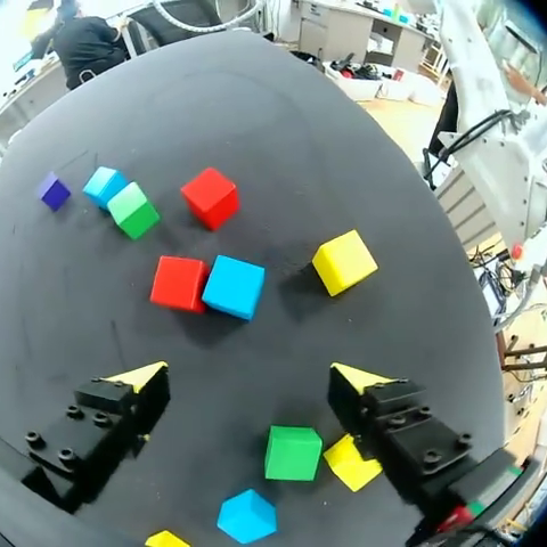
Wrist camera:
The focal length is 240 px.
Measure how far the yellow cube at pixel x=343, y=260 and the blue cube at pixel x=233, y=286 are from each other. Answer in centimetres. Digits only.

7.0

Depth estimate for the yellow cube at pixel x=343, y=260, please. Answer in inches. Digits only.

5.6

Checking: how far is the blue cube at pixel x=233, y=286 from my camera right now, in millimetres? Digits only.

143

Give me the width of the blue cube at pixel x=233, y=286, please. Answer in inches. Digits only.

1.3

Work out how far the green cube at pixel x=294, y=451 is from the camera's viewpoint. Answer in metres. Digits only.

0.113

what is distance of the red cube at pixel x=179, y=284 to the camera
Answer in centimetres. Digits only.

14.5

